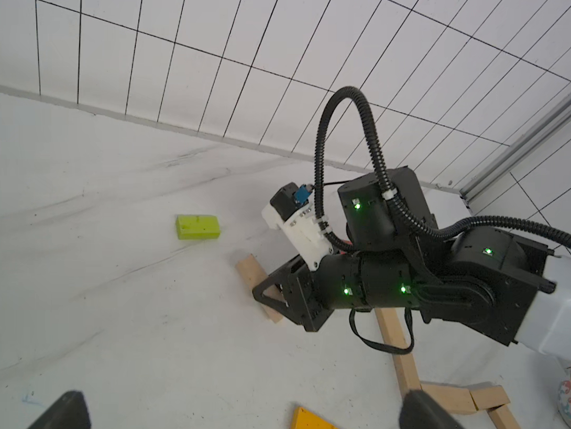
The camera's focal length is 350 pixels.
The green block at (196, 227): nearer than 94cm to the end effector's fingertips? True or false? true
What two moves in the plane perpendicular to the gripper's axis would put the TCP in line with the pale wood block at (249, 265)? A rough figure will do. 2cm right, 21cm down
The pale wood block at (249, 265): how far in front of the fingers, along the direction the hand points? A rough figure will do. 36cm
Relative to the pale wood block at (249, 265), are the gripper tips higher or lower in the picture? lower
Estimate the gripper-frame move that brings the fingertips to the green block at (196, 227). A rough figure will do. 6cm left, 16cm down, 37cm forward
